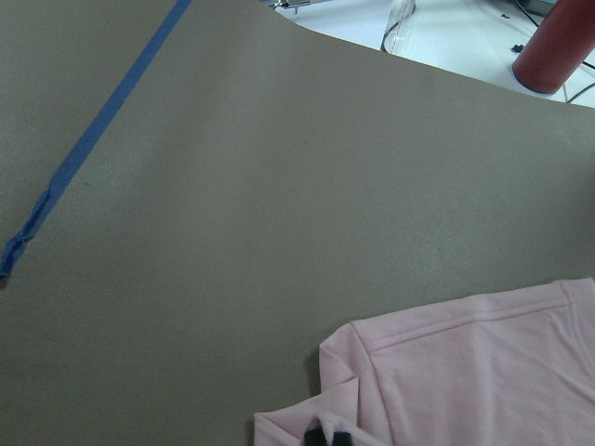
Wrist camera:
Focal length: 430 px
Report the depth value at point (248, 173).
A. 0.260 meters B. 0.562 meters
A.
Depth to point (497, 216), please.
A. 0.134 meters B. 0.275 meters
B.
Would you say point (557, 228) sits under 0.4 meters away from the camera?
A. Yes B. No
A.
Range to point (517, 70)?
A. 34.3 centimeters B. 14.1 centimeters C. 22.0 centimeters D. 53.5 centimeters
D.
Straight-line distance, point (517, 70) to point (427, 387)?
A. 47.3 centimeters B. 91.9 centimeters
A.
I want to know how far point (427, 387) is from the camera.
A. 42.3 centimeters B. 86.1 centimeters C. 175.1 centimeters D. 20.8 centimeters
D.
